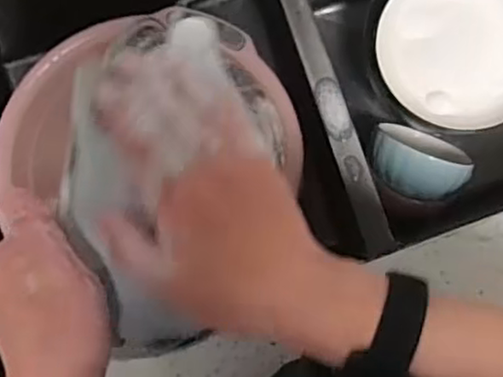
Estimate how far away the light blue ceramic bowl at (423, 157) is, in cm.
74.2
